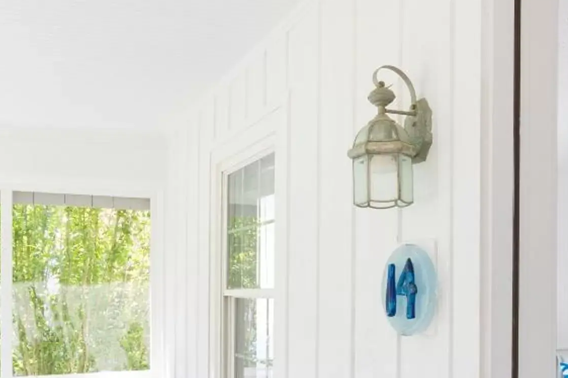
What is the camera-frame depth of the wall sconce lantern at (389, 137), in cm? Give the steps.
Edge pixels: (402, 70), (359, 207)
True size across the view ≈ 38.0 cm
Size in the image = √((402 − 359)² + (207 − 70)²) = 144 px
Focal length ≈ 740 px
Depth = focal length × true size / size in the image = 740 × 38.0 / 144 = 195.3 cm
